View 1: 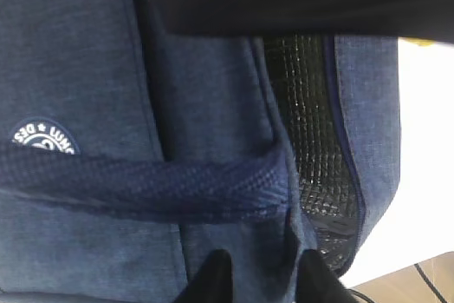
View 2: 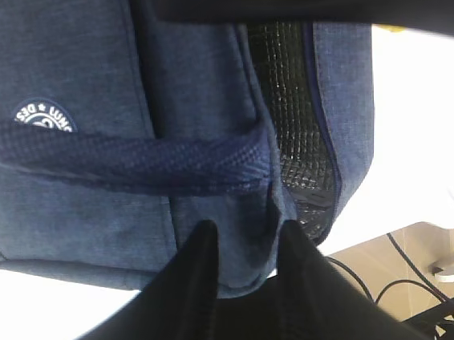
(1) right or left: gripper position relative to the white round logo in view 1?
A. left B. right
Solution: B. right
